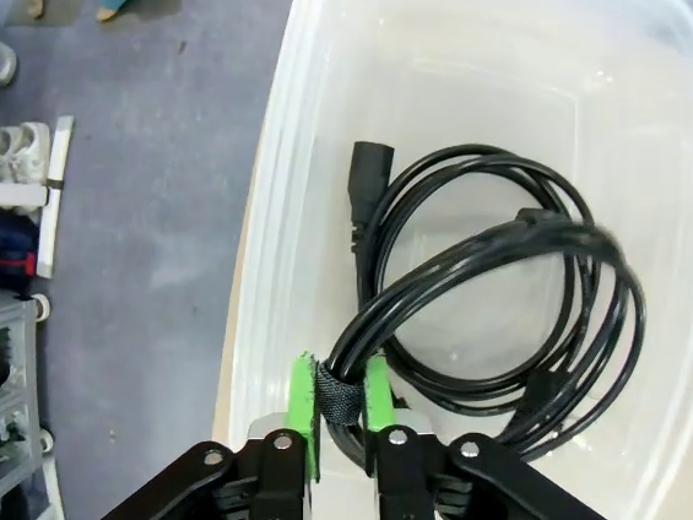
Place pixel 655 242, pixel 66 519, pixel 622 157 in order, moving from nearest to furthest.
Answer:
pixel 655 242 → pixel 622 157 → pixel 66 519

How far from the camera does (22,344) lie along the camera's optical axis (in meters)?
1.054

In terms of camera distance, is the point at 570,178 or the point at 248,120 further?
the point at 248,120

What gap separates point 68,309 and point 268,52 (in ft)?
3.208

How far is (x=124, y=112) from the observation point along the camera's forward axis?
1152mm

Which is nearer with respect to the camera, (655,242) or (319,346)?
(655,242)

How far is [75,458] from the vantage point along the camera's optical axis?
4.051 ft

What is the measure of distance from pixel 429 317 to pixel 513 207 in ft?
0.280

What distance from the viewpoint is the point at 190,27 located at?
112.9 centimetres

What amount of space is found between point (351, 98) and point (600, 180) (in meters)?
0.168

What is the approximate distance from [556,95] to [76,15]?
60.57 inches

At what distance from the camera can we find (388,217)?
23.8 centimetres

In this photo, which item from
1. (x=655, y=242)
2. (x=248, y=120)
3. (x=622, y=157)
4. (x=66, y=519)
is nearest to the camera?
(x=655, y=242)

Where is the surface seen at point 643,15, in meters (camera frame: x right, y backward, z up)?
(0.153, -0.167, 0.127)

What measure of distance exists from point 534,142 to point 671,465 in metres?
0.204

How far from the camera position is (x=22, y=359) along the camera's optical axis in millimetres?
1061

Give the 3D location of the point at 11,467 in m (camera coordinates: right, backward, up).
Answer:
(-1.098, -1.041, -0.672)

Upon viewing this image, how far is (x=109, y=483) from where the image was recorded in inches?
48.63

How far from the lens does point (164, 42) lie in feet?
3.725

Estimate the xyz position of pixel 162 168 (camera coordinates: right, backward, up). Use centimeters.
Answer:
(-51.3, -115.7, 25.8)

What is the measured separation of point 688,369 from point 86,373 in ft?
4.810

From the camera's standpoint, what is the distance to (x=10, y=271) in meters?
1.084
